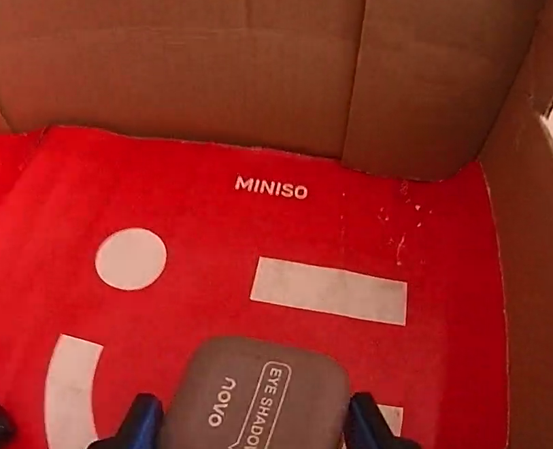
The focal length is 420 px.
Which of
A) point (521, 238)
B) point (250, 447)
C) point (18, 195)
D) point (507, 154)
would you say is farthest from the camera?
point (18, 195)

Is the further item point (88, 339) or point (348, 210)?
point (348, 210)

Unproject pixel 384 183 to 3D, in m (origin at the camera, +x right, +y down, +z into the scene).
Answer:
(0.054, -0.022, 0.206)

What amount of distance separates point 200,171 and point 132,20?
0.275 feet

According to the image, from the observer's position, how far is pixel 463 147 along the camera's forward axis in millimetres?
186

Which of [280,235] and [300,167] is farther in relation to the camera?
[300,167]

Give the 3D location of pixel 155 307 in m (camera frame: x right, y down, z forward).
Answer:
(-0.049, 0.033, 0.161)

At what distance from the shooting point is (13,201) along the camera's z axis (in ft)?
0.619

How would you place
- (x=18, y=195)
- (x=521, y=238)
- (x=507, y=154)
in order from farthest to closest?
(x=18, y=195) > (x=507, y=154) > (x=521, y=238)

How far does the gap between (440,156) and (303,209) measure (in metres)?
0.073

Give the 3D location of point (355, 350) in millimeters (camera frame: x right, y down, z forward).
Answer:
(31, 48, 154)

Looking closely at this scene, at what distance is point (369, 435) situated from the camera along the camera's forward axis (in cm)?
9.0

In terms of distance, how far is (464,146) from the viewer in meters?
0.185

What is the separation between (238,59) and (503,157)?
122 millimetres

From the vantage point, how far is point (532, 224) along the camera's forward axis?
0.128 metres

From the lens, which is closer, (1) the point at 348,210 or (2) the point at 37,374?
(2) the point at 37,374

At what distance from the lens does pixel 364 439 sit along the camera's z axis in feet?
0.302

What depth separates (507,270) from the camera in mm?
142

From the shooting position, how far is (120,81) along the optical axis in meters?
0.196

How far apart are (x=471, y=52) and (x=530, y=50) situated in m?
0.026

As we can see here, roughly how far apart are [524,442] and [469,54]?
5.63 inches

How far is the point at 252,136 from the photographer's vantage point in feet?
0.690

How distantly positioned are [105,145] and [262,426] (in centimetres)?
17.8
